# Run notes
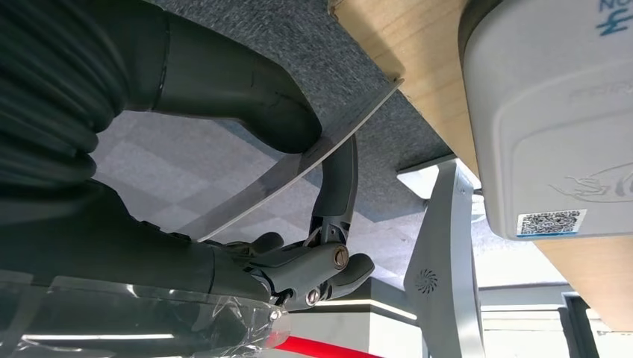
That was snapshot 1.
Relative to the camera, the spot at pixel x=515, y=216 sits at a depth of 13 centimetres.
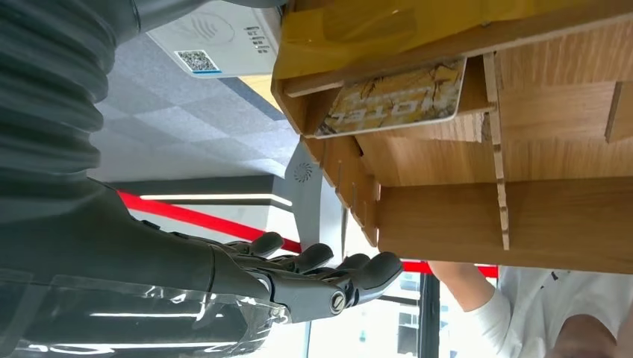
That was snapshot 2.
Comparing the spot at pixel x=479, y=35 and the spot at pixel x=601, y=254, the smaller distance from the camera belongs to the spot at pixel x=479, y=35.
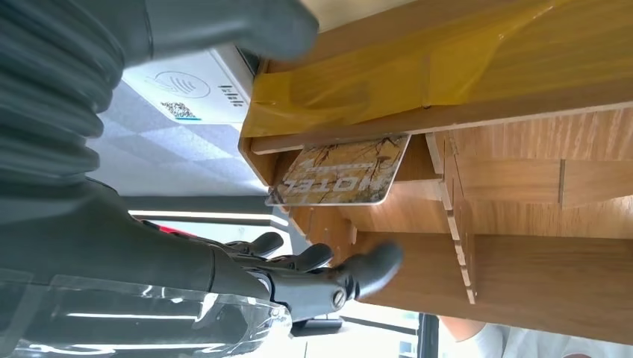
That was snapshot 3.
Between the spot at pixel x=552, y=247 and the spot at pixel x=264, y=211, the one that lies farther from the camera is the spot at pixel x=264, y=211.
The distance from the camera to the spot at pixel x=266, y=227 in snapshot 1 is 247 centimetres.
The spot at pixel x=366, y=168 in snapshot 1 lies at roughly 152 centimetres from the camera.
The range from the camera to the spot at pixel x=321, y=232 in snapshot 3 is 25 centimetres.
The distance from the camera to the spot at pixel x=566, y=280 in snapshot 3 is 20 centimetres.
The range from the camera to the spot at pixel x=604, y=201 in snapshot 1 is 11 centimetres.
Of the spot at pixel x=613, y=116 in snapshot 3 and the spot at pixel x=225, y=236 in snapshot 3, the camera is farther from the spot at pixel x=225, y=236 in snapshot 3.
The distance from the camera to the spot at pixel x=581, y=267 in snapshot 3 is 20 centimetres.
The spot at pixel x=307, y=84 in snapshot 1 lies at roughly 107 centimetres from the camera.
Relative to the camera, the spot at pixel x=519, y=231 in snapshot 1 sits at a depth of 14 centimetres.
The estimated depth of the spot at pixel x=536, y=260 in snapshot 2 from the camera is 21 centimetres.
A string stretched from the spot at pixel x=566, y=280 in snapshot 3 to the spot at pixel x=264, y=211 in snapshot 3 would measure 338 centimetres.
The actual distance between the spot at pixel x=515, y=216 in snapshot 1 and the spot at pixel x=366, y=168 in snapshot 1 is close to 140 centimetres.
